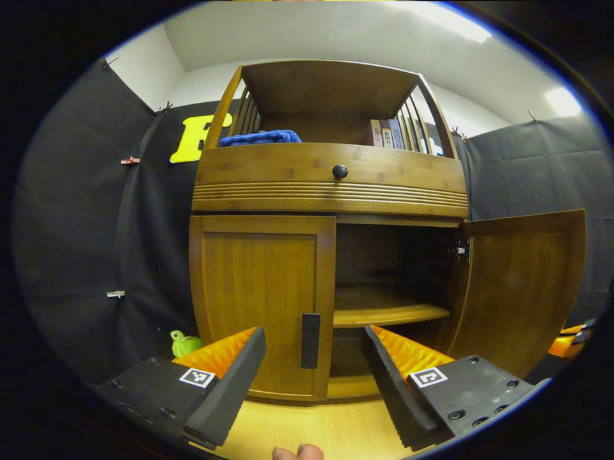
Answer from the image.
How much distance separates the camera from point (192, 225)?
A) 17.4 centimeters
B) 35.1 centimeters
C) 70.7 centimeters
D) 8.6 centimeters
B
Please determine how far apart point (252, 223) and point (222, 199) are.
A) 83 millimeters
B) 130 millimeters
A
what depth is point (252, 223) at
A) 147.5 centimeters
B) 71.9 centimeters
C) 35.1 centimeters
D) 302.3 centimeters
C
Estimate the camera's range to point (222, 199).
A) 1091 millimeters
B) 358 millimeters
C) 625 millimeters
B
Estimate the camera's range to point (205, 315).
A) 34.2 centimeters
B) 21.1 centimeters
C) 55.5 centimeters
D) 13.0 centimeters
A
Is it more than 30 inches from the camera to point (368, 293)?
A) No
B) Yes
A
